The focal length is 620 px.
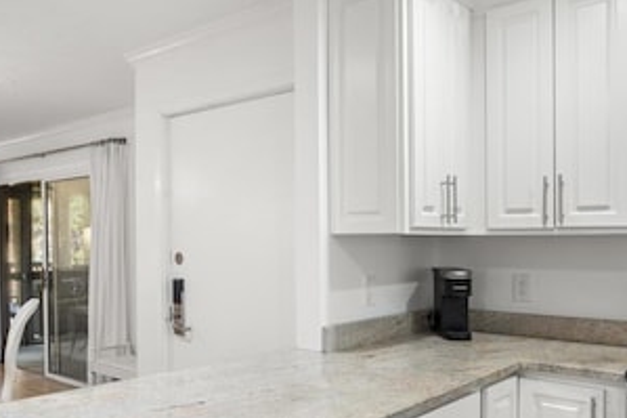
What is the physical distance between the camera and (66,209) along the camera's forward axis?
18.2 ft

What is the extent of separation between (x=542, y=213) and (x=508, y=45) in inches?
28.1

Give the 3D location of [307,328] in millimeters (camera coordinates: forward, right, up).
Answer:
(2462, -36, -483)

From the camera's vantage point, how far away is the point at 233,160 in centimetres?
288

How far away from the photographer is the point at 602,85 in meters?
2.51

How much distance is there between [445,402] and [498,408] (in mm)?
410

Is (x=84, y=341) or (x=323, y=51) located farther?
(x=84, y=341)

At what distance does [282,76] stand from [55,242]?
3.86m

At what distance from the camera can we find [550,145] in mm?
2615

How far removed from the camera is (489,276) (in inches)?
121

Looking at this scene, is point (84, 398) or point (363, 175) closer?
point (84, 398)

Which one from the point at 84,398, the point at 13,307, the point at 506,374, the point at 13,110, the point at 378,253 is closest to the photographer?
the point at 84,398

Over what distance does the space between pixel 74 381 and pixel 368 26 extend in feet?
14.6

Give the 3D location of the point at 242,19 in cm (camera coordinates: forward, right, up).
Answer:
(284, -34, 86)

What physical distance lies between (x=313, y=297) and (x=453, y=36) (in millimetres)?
1204

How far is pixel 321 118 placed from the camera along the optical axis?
2478mm

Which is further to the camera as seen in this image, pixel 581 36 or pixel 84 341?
pixel 84 341

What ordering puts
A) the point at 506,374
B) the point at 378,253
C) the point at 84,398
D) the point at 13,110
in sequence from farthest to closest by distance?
the point at 13,110 → the point at 378,253 → the point at 506,374 → the point at 84,398

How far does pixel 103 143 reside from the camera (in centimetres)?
488

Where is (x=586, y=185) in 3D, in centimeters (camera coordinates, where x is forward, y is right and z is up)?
(253, 103, 8)

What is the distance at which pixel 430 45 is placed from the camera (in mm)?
2477

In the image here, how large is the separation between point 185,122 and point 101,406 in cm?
176

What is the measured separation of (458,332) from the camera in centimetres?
276
